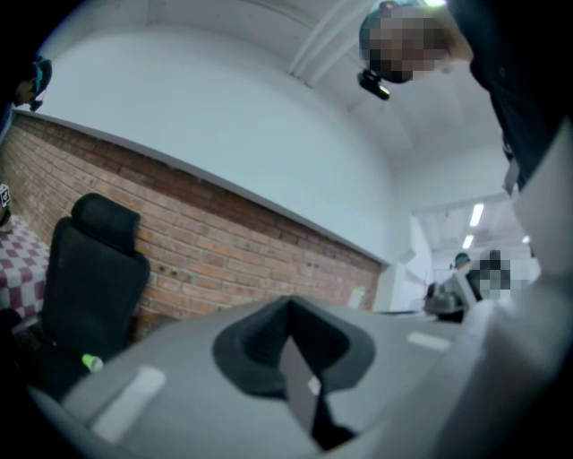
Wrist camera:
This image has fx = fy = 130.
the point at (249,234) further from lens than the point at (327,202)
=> No.
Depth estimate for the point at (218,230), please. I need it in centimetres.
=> Approx. 59.1 cm.
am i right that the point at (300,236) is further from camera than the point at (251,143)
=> Yes.
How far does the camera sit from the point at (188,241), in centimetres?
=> Approx. 52.0 cm.
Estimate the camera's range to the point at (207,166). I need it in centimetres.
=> Approx. 47.2 cm.
